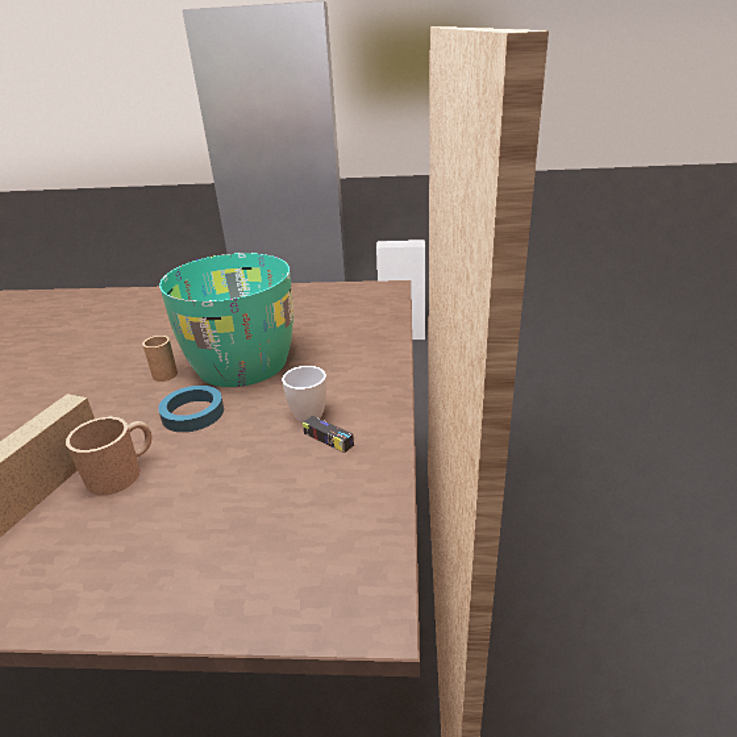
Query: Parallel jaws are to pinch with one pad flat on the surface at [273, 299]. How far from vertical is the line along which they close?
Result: around 89 degrees
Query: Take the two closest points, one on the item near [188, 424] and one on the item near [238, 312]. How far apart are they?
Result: around 2.5 cm
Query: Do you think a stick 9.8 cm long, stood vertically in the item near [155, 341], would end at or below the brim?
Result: no
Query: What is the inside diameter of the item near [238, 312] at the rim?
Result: around 22.1 cm
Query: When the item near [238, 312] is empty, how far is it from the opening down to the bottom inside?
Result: around 17.6 cm
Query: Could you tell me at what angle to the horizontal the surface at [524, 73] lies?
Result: around 90 degrees
